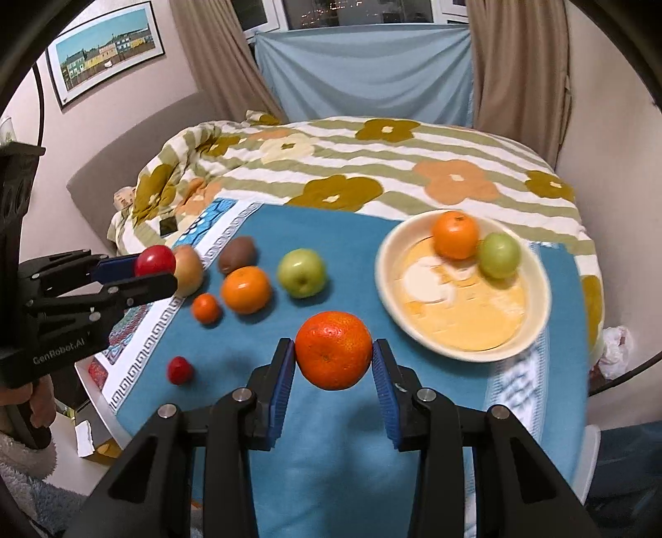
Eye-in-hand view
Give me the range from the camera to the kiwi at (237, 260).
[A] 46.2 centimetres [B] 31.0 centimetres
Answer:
[B]
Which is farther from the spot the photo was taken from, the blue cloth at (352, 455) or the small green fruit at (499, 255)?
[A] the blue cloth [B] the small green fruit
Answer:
[B]
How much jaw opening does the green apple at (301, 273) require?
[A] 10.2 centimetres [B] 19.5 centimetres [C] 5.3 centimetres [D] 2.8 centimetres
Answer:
[C]
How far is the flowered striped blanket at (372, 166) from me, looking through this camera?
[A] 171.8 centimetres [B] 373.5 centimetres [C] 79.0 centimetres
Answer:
[C]
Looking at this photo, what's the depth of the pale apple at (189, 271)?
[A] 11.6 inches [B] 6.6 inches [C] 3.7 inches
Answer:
[A]
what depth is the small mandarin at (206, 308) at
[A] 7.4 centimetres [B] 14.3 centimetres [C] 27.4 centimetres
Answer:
[C]
